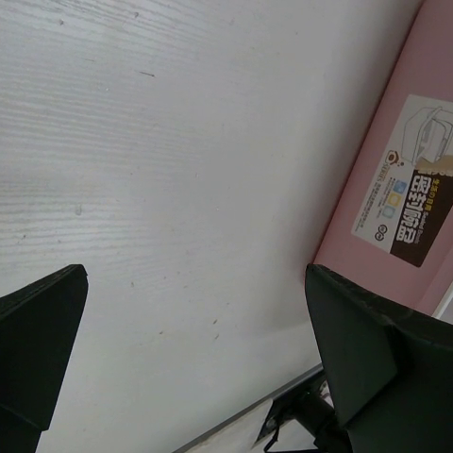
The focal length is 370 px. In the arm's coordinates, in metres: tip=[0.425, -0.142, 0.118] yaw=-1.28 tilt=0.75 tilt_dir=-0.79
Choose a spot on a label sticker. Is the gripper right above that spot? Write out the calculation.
Label sticker: at (438, 137)
Spot straight below the gripper: (86, 188)
Error right in the image ≈ 0.303 m
Error up in the image ≈ -0.013 m, ignoring height (the point only appears above the landing spot because of the viewpoint)
Image right, in the arm's axes = (cos(yaw), sin(yaw)) = (cos(-1.28), sin(-1.28)) = (0.287, -0.958)
Image up, in the arm's axes = (-sin(yaw), cos(yaw)) = (0.958, 0.287)
Move = error right * image right + error up * image up = 0.303 * (0.287, -0.958) + (-0.013) * (0.958, 0.287) = (0.075, -0.294) m
Target = tip + move = (0.425, -0.142) + (0.075, -0.294) = (0.500, -0.436) m
Distance to move = sqrt(0.075^2 + (-0.294)^2) = 0.303 m
Lined up (within 0.02 m)? 0.303 >= 0.02, so no
